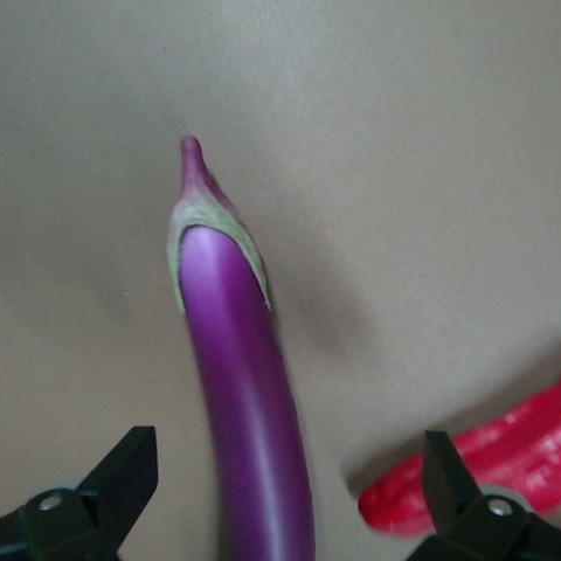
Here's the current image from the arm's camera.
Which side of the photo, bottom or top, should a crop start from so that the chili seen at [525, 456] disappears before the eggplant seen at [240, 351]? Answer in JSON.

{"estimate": "bottom"}

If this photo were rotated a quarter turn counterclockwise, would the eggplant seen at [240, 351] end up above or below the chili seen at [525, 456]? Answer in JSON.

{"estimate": "below"}

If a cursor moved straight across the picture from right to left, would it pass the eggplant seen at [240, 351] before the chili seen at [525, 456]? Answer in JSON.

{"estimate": "no"}

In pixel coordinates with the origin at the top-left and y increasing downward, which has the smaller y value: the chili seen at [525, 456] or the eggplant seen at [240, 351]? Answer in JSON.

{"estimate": "the eggplant"}

